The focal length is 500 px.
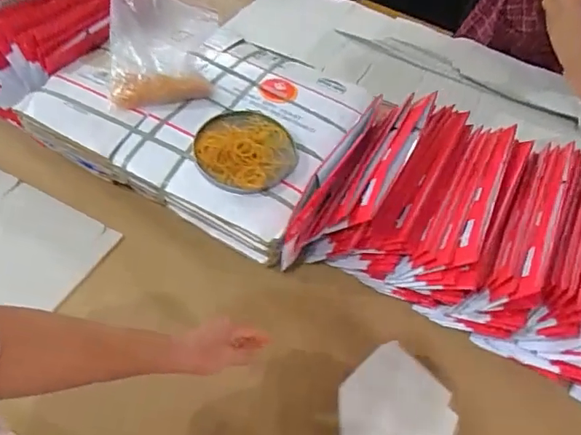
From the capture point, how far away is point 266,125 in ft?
2.832

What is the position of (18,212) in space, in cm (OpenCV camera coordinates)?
(-44.8, -0.8, 82.9)

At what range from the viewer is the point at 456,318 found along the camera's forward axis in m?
0.771

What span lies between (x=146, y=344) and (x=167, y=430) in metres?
0.172

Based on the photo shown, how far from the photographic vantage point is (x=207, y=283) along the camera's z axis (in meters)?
0.818

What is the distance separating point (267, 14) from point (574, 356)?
3.463ft

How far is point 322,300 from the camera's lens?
82.3 cm

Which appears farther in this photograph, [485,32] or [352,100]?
[485,32]

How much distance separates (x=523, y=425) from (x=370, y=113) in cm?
56.8

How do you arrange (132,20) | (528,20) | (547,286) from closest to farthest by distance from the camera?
1. (547,286)
2. (132,20)
3. (528,20)

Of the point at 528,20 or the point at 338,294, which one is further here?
the point at 528,20

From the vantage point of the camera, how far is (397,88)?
4.121 feet

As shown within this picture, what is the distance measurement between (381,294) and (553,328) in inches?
10.01

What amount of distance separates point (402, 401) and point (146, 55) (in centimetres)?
67.1

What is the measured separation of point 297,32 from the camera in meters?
1.289

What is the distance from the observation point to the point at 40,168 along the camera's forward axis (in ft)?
2.878

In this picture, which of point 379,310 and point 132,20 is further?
point 132,20

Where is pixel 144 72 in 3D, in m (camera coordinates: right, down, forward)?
(-0.244, -0.243, 0.843)

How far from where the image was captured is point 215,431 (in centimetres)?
65.9

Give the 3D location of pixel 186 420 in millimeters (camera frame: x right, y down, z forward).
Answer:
(-136, 268, 663)

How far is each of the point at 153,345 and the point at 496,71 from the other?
1.054m

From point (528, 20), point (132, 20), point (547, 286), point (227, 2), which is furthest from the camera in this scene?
point (227, 2)

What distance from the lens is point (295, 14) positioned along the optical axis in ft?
4.259
